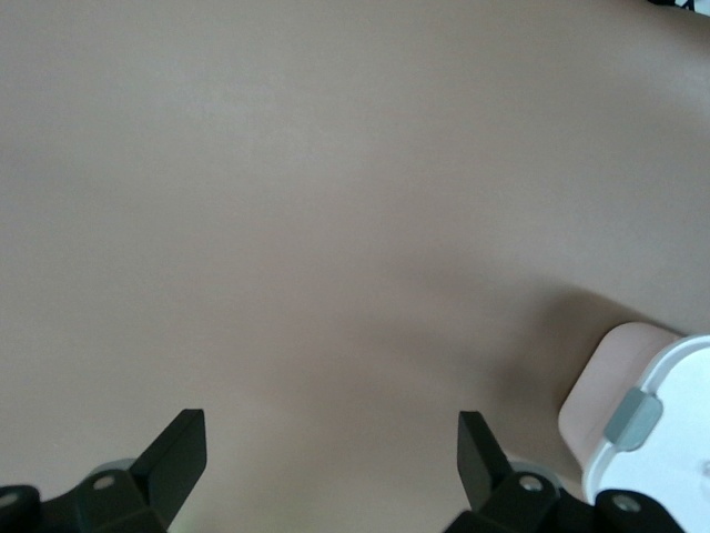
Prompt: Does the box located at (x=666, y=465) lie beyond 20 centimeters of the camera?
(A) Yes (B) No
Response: (A)

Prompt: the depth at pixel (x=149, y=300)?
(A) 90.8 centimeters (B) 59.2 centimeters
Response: (B)

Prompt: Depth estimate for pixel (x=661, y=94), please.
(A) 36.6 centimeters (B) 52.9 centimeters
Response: (B)

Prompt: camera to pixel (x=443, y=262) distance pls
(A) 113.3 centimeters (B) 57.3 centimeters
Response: (B)

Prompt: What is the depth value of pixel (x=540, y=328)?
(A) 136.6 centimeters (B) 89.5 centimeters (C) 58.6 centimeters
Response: (C)

